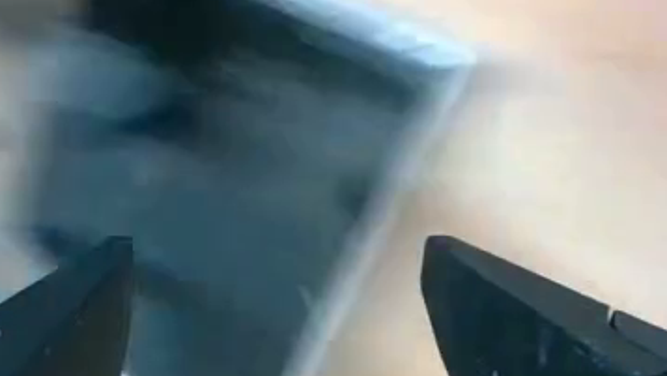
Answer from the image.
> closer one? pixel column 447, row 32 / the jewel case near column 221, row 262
Closer: pixel column 447, row 32
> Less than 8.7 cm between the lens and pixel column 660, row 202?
Nope
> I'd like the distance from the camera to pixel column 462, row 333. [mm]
That's 96 mm.
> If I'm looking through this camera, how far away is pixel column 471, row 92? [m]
0.14 m or so.
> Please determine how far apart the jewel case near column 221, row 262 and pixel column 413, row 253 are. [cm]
Best guess: 6 cm.
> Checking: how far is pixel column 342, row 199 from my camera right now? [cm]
Its depth is about 16 cm.
